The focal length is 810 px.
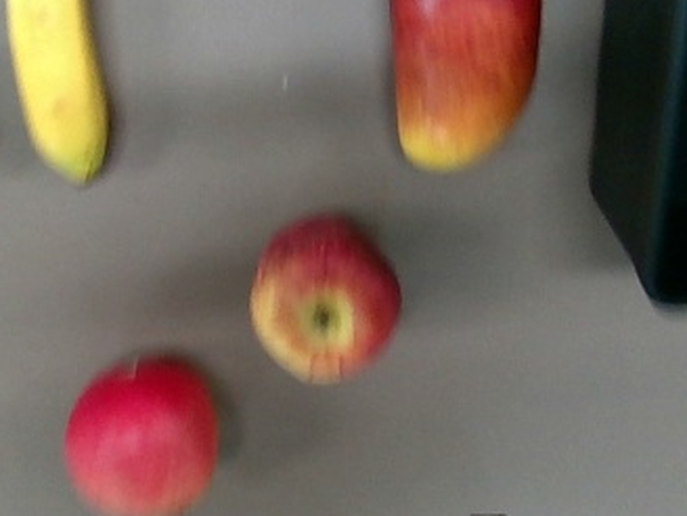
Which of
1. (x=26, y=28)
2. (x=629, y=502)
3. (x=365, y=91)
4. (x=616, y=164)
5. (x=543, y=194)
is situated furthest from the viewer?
(x=629, y=502)

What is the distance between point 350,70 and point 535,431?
0.227 meters

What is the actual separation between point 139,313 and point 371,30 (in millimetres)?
189

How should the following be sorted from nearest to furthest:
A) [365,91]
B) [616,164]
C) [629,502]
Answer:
[616,164] < [365,91] < [629,502]

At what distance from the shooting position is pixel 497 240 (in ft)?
1.375

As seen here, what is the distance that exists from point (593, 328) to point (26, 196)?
303 mm

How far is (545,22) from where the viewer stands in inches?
14.88

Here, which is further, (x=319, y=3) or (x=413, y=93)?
(x=319, y=3)

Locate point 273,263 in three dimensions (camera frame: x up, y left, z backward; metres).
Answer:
(-0.002, 0.032, -0.370)

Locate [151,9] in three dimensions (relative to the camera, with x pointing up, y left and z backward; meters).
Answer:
(0.115, 0.089, -0.366)

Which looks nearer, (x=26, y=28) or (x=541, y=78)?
(x=26, y=28)

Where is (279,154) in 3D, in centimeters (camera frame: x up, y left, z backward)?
(5.1, 3.2, -39.6)

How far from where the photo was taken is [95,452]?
382mm

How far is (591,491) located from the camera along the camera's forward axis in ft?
1.582

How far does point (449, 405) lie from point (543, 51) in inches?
7.69

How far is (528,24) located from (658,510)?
0.309 m

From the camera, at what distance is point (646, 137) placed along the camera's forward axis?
321mm

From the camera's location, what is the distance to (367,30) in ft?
1.230

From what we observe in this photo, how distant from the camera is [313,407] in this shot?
17.85 inches

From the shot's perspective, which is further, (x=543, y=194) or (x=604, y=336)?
(x=604, y=336)

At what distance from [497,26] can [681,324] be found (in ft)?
0.689

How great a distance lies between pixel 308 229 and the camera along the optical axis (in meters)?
0.385

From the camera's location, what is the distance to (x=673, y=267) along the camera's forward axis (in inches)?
13.79
